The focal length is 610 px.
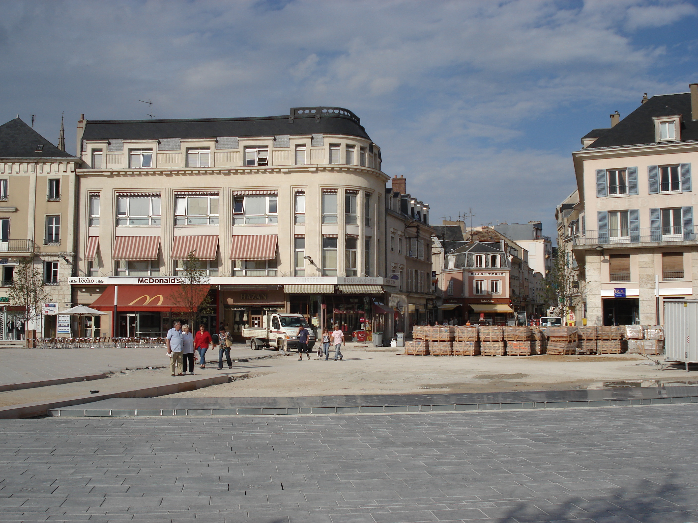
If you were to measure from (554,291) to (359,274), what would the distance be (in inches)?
740

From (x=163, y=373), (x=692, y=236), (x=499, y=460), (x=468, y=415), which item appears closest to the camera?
(x=499, y=460)

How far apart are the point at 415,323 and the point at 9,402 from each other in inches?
1808

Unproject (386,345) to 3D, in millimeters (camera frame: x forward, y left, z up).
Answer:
(41625, -2572, -5747)

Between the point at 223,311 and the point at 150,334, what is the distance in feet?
17.4

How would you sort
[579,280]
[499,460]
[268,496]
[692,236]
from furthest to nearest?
[579,280] > [692,236] > [499,460] > [268,496]

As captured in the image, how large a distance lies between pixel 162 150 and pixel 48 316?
46.0 feet

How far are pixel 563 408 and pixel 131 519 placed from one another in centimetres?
866

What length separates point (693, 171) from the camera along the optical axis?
127 feet

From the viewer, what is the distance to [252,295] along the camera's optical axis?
41781 millimetres

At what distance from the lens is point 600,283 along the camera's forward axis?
3972 centimetres

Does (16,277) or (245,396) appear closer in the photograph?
(245,396)

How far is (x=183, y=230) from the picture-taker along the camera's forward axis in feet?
139

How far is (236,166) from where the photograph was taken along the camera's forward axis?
4238 centimetres

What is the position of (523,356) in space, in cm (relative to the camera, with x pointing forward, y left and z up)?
(2794, -800, -438)

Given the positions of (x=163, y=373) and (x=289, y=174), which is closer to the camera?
(x=163, y=373)

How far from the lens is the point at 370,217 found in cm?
4338

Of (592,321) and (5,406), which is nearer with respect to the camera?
(5,406)

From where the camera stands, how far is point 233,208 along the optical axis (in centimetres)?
4250

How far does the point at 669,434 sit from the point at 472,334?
20.8 m

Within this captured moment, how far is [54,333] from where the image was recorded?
42.4 meters

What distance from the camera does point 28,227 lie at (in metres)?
42.5

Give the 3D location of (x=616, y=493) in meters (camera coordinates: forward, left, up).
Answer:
(5.81, -2.56, -2.22)
